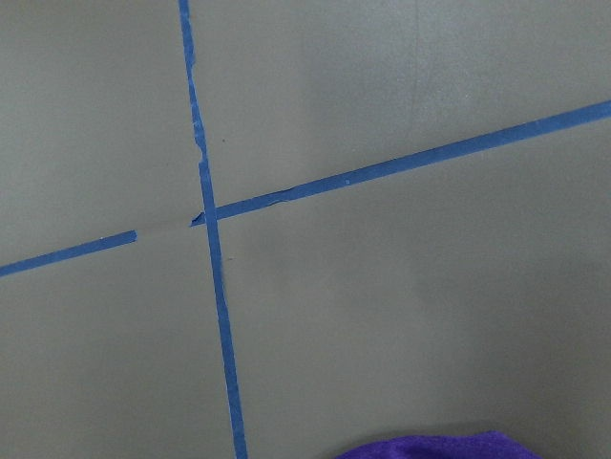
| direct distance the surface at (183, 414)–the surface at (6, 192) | 28.1 cm |
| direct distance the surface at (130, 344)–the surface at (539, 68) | 36.4 cm |
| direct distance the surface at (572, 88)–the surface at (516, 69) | 3.6 cm |
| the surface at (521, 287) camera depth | 27.3 cm |
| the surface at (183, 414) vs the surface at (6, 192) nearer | The surface at (183, 414) |
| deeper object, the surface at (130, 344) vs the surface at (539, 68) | The surface at (130, 344) |
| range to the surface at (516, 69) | 28.9 cm |
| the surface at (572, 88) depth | 27.6 cm |
